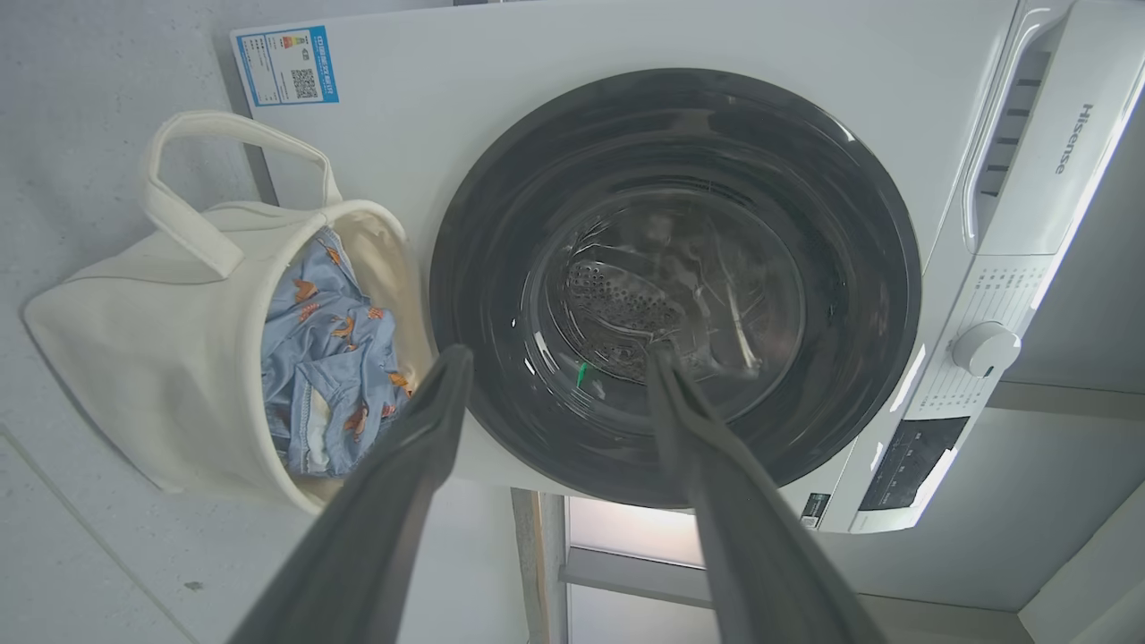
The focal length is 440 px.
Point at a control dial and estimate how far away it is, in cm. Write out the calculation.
Position in the image: (984, 347)
Edges: (968, 373), (1002, 326)
Apparent size = √((1002 − 968)² + (373 − 326)²) = 58 px
Real size ≈ 5.4 cm
Distance = focal length × real size ÷ apparent size = 440 × 5.4 ÷ 58 = 41.0 cm
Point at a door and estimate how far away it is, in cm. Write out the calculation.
Position in the image: (502, 224)
Edges: (436, 339), (912, 233)
Apparent size = √((912 − 436)² + (339 − 233)²) = 488 px
Real size ≈ 46.7 cm
Distance = focal length × real size ÷ apparent size = 440 × 46.7 ÷ 488 = 42.1 cm
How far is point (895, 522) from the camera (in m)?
0.56
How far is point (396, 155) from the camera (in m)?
0.45
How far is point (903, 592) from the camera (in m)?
1.78
